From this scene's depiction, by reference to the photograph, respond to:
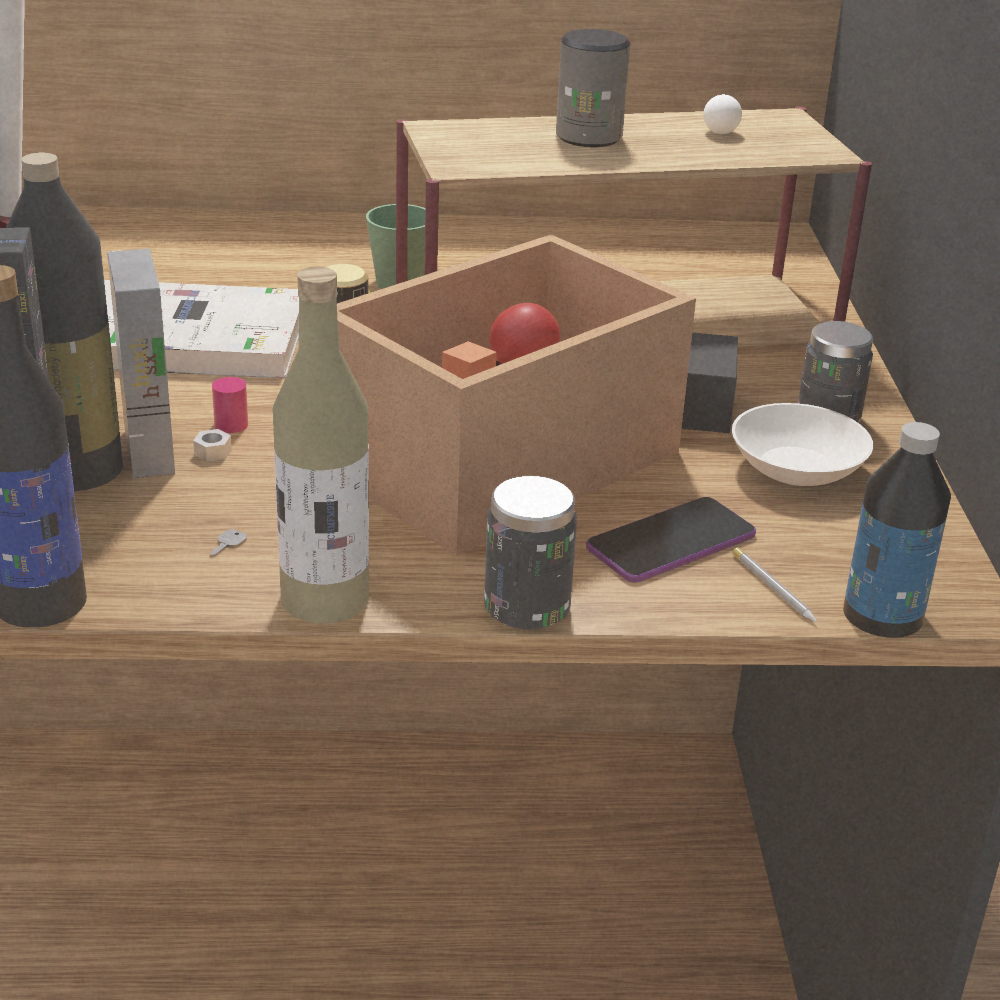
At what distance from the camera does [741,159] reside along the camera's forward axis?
1.690 meters

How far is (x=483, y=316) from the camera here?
62.54 inches

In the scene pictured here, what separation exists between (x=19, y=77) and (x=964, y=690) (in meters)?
1.058

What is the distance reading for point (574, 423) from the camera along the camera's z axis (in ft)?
4.772

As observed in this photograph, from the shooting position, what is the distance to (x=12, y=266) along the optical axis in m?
1.236

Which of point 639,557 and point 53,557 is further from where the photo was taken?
point 639,557

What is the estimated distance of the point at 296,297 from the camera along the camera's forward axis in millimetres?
1805

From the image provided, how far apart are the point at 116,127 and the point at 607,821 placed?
1247 millimetres

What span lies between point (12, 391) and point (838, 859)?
1211 mm

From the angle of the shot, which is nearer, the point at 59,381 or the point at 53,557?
the point at 53,557

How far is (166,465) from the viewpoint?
59.48 inches

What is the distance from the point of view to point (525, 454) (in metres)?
1.424

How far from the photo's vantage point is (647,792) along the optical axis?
8.157 ft

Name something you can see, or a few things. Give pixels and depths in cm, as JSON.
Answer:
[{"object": "bottle", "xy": [72, 319], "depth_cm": 139.8}, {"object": "box", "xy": [141, 361], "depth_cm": 144.8}]

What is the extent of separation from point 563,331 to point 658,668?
3.353 feet

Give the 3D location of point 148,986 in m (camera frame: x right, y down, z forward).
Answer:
(-0.475, 0.657, 2.121)

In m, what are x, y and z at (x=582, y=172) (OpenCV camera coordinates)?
(0.086, -0.342, 1.637)

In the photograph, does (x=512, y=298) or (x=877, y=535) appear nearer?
(x=877, y=535)
